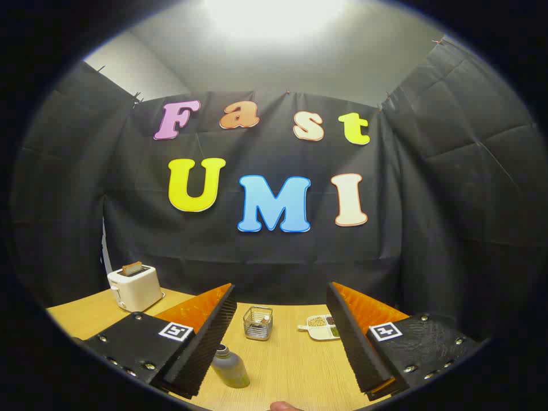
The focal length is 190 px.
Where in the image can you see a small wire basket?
[258,322]

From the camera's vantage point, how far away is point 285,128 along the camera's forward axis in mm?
915

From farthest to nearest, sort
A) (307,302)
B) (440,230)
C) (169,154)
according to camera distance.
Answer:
(169,154) > (307,302) > (440,230)

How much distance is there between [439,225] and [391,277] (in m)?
0.390

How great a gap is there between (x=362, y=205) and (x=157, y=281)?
98.6 centimetres

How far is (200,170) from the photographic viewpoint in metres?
0.859

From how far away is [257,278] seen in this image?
0.777 meters

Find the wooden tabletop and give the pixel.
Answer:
(292,365)

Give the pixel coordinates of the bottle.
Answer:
(230, 368)

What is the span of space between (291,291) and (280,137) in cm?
86.3

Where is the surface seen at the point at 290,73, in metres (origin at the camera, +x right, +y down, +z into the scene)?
(0.120, -1.365, 1.274)

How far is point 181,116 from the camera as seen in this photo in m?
0.923

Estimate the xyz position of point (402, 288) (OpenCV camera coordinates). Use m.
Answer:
(0.611, 0.451, 0.651)

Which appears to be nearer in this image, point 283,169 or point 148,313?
point 148,313

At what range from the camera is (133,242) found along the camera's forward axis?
788 mm

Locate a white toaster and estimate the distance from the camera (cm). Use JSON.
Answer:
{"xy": [135, 288], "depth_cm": 43.8}

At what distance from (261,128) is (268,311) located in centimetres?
96.0

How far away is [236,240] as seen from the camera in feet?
2.643

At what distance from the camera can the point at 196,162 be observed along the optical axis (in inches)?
34.16

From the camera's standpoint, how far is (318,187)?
2.813ft

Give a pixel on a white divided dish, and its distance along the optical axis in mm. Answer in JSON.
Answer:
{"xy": [319, 327], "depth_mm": 449}
